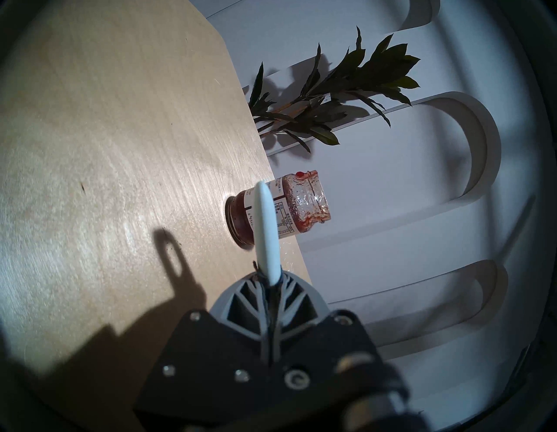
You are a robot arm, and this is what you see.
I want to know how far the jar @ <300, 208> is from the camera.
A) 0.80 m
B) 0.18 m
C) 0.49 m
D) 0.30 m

B

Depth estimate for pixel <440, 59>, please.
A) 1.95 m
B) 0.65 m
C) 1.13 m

C

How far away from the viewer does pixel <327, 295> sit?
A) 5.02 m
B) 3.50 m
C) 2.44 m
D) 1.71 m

D

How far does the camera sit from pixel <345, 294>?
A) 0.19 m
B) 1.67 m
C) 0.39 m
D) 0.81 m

B

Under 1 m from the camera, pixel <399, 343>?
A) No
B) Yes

A

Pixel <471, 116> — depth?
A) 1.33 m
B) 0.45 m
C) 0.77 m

A

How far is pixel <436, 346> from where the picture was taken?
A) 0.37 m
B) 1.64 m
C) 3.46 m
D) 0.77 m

B

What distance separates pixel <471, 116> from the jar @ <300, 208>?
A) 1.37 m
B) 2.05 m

B

